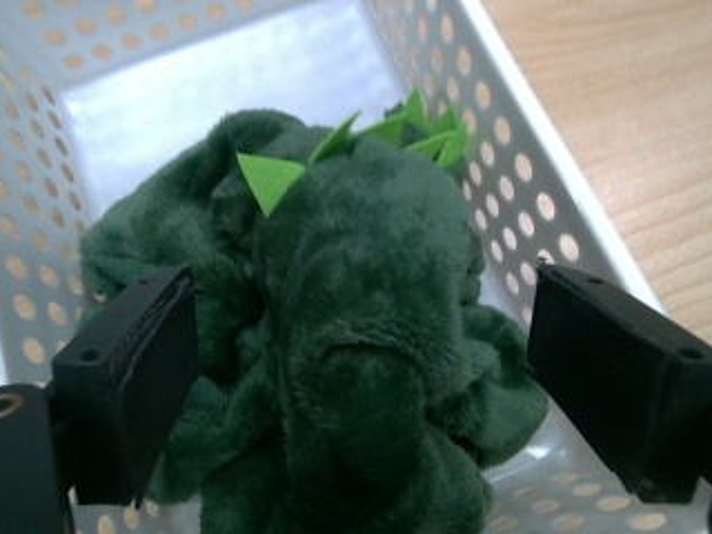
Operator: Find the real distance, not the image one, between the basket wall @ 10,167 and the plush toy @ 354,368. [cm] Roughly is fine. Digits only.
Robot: 15
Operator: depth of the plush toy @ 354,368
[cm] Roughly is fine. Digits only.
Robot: 10
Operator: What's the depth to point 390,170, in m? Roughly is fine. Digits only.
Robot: 0.13
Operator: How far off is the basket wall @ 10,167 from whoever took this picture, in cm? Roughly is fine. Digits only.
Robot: 16
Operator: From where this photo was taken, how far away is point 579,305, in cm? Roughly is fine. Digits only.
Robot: 9
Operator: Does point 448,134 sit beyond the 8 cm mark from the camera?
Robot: Yes
